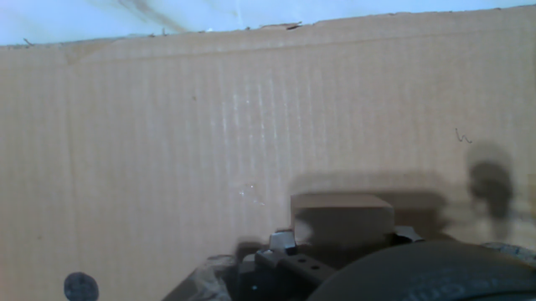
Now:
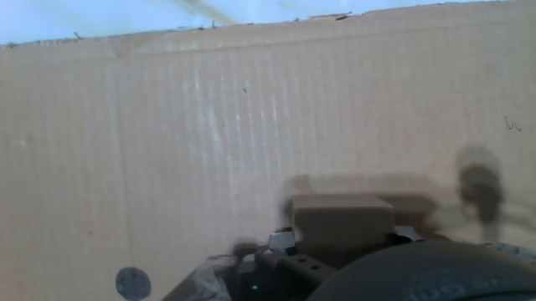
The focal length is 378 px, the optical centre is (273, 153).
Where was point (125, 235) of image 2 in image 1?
[73, 241]
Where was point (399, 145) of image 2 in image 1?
[348, 155]
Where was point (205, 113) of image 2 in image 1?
[155, 120]
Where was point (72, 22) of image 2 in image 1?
[24, 28]
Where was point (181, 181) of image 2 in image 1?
[129, 188]
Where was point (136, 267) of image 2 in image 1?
[85, 272]
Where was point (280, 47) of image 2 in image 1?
[230, 55]
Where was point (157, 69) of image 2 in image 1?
[106, 76]
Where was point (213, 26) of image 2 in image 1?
[164, 33]
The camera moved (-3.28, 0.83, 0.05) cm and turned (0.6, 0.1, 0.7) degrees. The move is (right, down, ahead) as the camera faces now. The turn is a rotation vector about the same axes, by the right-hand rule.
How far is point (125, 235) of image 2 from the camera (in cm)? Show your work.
Same point in image 1: (73, 241)
Lens distortion: small
Corrected for the turn = (73, 241) rotated by (-0.6, -0.1, -0.7) degrees = (73, 248)
Shift in x = 73 - 125 = -52 px
Pixels from centre = 73 - 273 = -200 px
Depth = (focal length · move right - pixels from centre · move ahead) / shift = (378 · (-3.28) - (-200) · 0.05) / (-52) = (-1239.84 - (-10)) / (-52) = -1229.84 / (-52) = 23.7 cm
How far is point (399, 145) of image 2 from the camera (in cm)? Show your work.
Same point in image 1: (348, 155)
Lens distortion: small
Corrected for the turn = (348, 155) rotated by (-0.6, -0.1, -0.7) degrees = (347, 158)
Shift in x = 347 - 399 = -52 px
Pixels from centre = 347 - 273 = 74 px
Depth = (focal length · move right - pixels from centre · move ahead) / shift = (378 · (-3.28) - 74 · 0.05) / (-52) = (-1239.84 - 3.7) / (-52) = -1243.54 / (-52) = 23.9 cm
